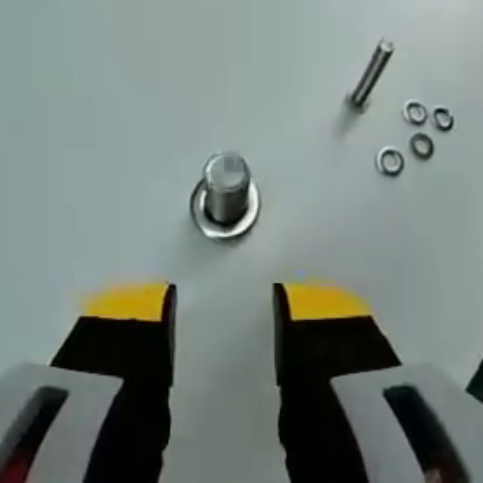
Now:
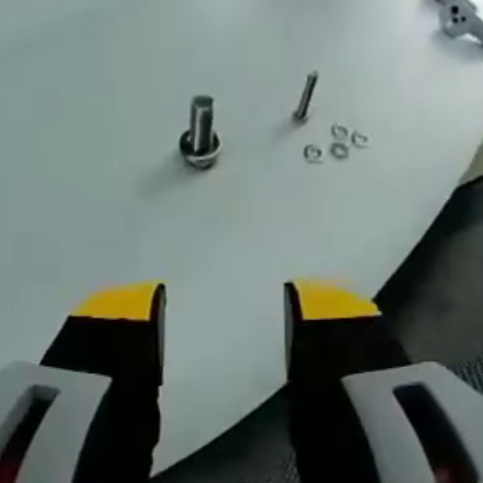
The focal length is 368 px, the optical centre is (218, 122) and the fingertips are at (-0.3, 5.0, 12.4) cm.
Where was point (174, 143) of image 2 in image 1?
[185, 206]
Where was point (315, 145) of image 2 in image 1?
[391, 146]
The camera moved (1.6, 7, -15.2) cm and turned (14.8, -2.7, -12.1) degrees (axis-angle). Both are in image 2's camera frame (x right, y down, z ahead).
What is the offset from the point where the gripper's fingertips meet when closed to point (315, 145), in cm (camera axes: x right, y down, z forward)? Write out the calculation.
Same point in image 1: (391, 146)
Lens distortion: noticeable, but triangulation still works here
With the camera's turn undone = (391, 146) rotated by (-14.8, 2.7, 12.1) degrees = (405, 289)
Disparity in y = 289 − 145 = 144 px
Pixels from centre = 289 − 122 = 167 px
Depth = (focal length × move down − pixels from centre × move ahead) / disparity = (368 × 7 − 167 × (-15.2)) / 144 = (2576 − (-2538.4)) / 144 = 5114.4 / 144 = 35.5 cm
Right of the camera ≈ 9.6 cm
Down from the camera ≈ 2.3 cm
Offset = (right, down, depth) − fingertips = (9.6, 2.3, 35.5) − (-0.3, 5.0, 12.4) = (9.9, -2.7, 23.1) cm
Between the fingers? no
